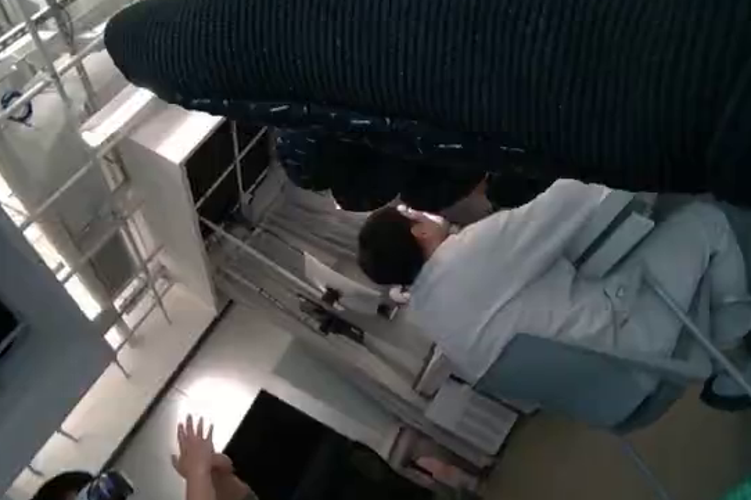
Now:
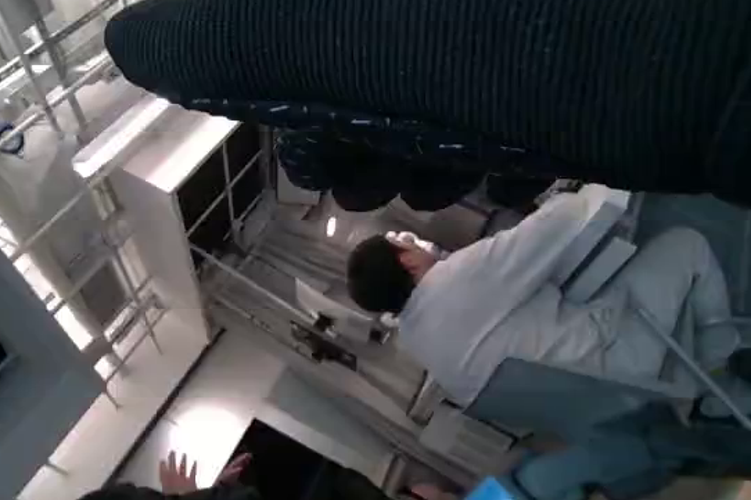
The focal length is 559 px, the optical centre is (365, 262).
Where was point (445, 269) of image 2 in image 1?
[457, 243]
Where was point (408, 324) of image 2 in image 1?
[418, 298]
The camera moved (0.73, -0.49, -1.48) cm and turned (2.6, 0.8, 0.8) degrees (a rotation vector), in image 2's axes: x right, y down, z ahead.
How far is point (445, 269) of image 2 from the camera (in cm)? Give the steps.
Match in image 1: (457, 243)
Lens distortion: small
Without the rotation = (457, 243) rotated by (-2.6, -0.8, -0.8) degrees = (449, 267)
Disparity in x = 449 - 445 = 4 px, too small to triangulate
Depth ≈ 119.9 cm
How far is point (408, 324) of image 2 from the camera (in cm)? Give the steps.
Match in image 1: (418, 298)
Lens distortion: small
Without the rotation = (418, 298) rotated by (-2.6, -0.8, -0.8) degrees = (411, 323)
Disparity in x = 411 - 408 = 3 px, too small to triangulate
Depth ≈ 124.7 cm
